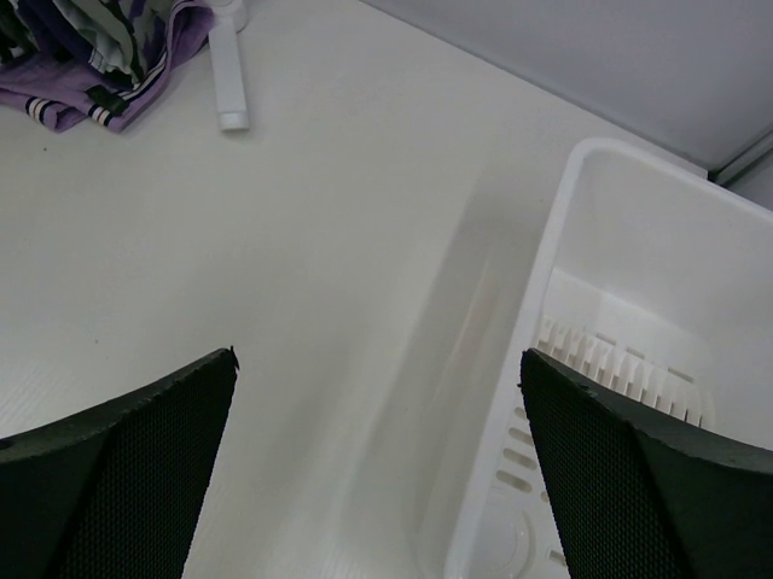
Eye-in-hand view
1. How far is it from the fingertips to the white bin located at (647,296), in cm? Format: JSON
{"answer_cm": 39.9}
